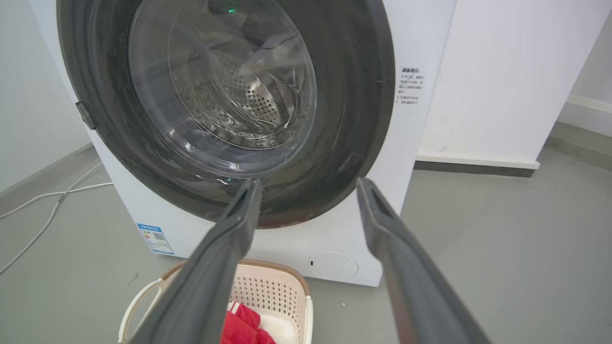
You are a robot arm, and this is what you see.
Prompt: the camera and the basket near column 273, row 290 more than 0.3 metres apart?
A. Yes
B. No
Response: A

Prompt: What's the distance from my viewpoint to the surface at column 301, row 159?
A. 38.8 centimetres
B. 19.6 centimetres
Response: A

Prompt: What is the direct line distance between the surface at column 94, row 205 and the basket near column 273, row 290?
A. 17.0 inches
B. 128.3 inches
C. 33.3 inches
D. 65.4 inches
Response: C

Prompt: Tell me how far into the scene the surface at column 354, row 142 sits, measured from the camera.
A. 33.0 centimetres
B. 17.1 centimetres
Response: A

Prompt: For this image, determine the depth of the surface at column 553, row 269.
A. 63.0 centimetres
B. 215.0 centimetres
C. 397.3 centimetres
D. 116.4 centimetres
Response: A

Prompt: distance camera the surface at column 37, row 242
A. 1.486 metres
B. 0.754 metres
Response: B

